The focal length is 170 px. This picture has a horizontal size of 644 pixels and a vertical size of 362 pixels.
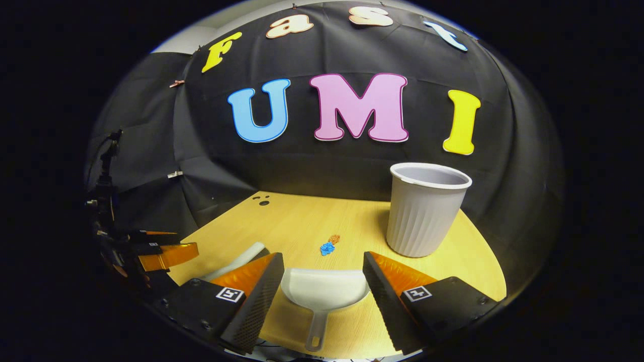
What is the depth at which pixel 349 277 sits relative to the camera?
0.314 m

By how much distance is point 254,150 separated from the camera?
736mm

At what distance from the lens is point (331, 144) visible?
0.646m

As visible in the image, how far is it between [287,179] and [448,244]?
0.744m

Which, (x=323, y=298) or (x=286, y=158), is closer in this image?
(x=323, y=298)

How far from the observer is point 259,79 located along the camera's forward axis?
0.559m

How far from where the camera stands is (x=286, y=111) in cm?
61.8

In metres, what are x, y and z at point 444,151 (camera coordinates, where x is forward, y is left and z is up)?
(0.520, -0.504, 0.144)

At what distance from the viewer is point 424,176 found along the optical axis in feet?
1.501

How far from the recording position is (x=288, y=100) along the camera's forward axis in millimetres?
597

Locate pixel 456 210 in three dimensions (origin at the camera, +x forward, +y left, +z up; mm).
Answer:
(278, -317, -77)

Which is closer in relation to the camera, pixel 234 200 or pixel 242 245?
pixel 242 245

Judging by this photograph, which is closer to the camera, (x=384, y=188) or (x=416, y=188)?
(x=416, y=188)

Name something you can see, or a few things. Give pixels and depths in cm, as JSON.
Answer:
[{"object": "broom", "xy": [241, 258], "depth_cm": 32.6}, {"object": "pale ribbed garbage bin", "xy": [426, 208], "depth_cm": 29.4}, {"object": "white dustpan", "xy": [323, 292], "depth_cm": 27.5}]

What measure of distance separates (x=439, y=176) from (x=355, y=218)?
349 mm

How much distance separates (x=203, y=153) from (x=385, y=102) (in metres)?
0.942

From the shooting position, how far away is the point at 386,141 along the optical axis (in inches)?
22.95

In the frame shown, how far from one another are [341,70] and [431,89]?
0.371 meters
